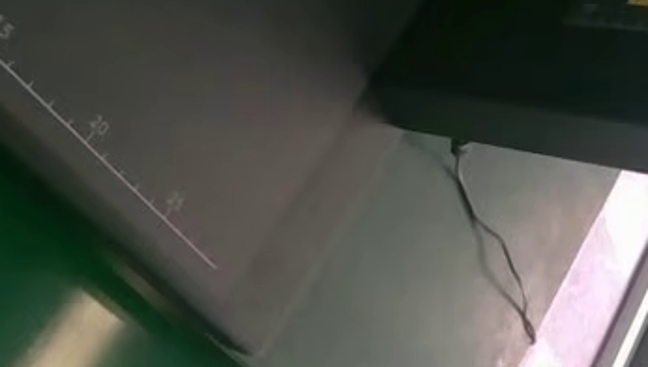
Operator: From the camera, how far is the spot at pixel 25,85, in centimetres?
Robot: About 31.0 cm.
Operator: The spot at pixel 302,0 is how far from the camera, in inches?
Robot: About 15.4 in.
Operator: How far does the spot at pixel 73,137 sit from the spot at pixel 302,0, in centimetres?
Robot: About 12.8 cm.
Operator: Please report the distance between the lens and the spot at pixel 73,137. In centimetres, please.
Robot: About 32.4 cm.
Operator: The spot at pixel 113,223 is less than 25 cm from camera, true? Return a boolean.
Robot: False
